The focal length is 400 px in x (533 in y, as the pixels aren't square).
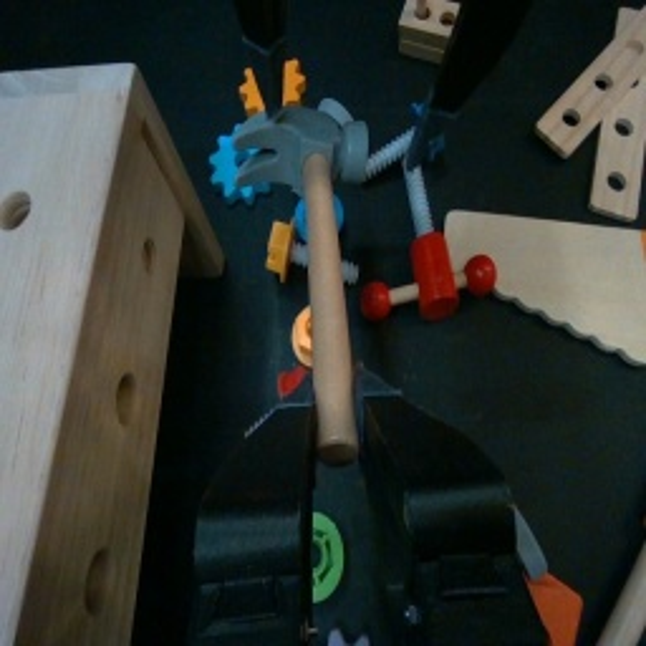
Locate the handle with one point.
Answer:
(324,304)

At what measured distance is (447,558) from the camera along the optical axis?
7.1 cm
